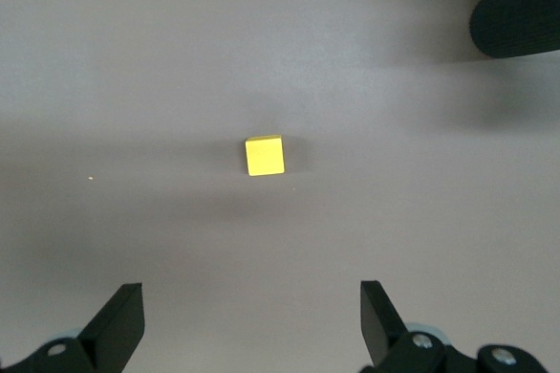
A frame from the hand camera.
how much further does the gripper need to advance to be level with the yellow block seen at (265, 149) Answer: 351 mm
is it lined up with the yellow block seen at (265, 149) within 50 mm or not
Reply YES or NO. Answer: YES
